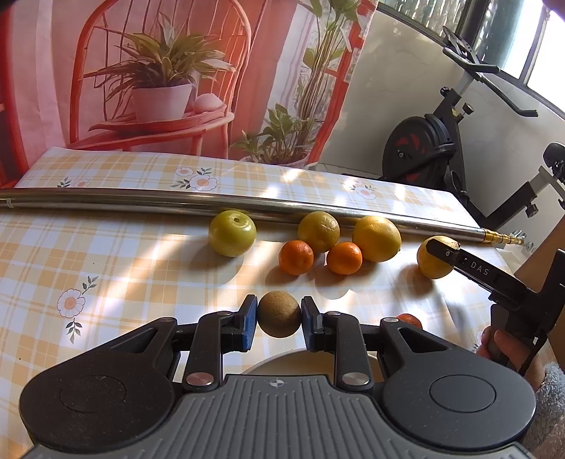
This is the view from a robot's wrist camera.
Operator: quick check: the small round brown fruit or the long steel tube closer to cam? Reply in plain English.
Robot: The small round brown fruit is nearer.
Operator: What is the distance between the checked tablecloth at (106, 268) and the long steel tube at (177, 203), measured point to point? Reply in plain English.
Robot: approx 4.1 inches
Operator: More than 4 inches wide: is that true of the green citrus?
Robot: No.
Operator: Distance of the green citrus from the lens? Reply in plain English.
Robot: It's about 9.5 inches away.
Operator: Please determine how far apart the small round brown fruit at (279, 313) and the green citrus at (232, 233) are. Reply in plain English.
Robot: approx 4.9 inches
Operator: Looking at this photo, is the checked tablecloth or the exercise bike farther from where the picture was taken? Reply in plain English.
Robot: The exercise bike is farther.
